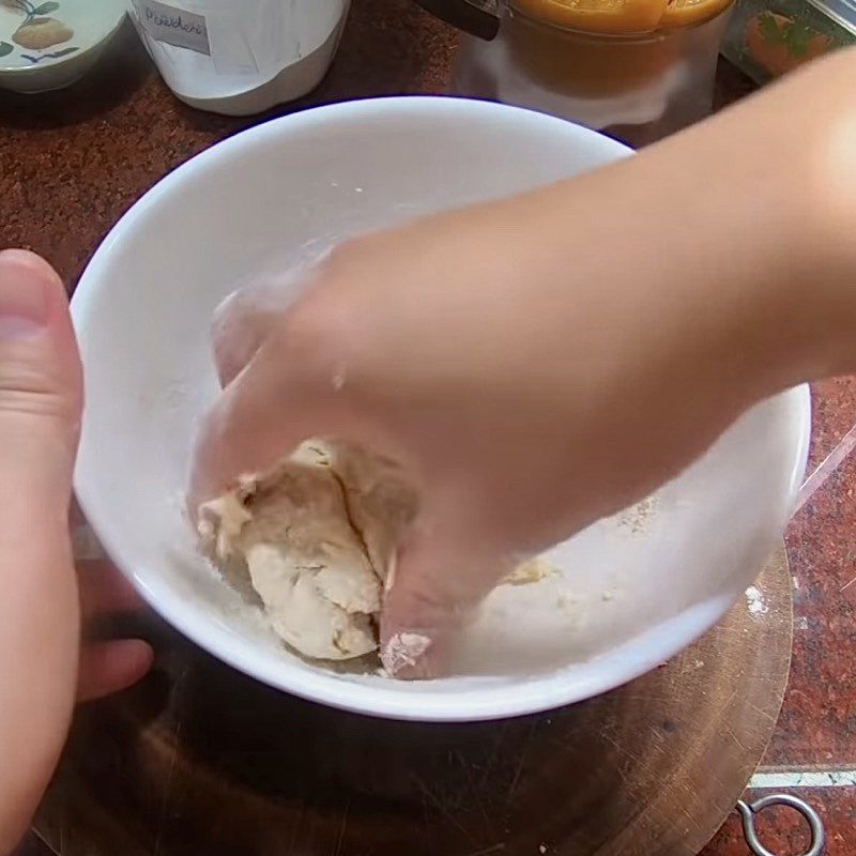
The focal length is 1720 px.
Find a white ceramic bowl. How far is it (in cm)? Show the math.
Pixel: (292, 220)
Endpoints: (121, 220), (699, 632)
Span in pixels = sqrt((699 - 121)**2 + (632 - 220)**2) = 710 px
True span ~ 23.5 cm
Distance from the camera = focal length * true span / span in pixels = 1720 * 23.5 / 710 = 56.9 cm
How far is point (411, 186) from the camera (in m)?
0.62
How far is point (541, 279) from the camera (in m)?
0.45
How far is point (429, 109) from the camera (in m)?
0.59
